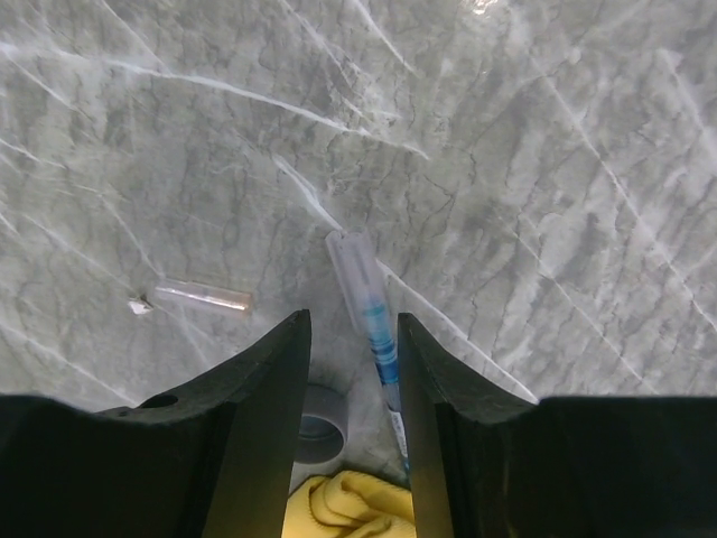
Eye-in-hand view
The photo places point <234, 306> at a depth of 16.9 cm.
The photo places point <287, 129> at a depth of 13.8 cm.
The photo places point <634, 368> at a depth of 18.4 cm.
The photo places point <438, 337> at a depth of 17.6 cm.
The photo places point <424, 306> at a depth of 16.9 cm.
